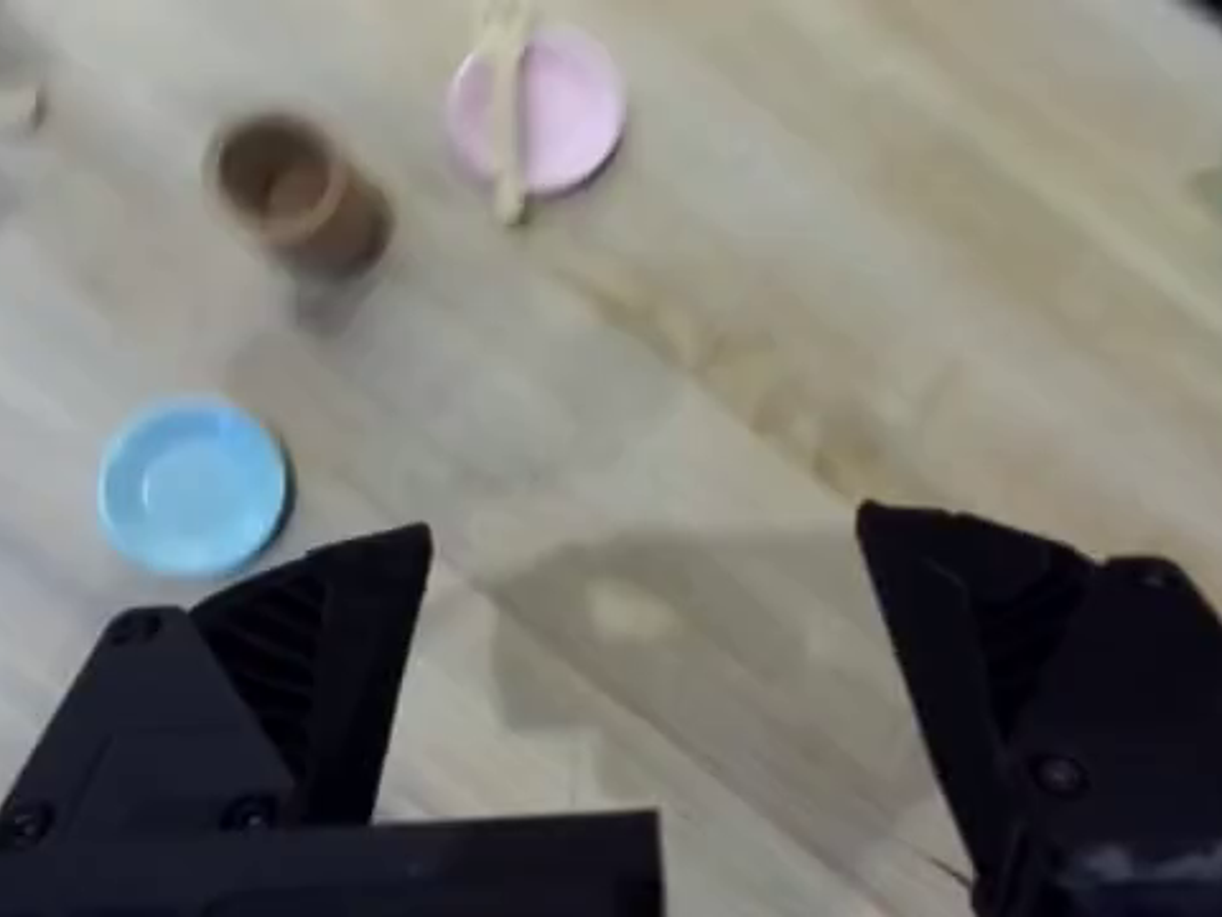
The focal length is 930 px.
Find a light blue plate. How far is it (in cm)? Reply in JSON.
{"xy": [194, 469], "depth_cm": 41.1}
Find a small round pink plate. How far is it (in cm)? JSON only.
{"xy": [571, 103], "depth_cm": 43.7}
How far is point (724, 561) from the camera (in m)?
0.424
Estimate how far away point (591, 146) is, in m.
0.432
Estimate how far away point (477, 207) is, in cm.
43.5
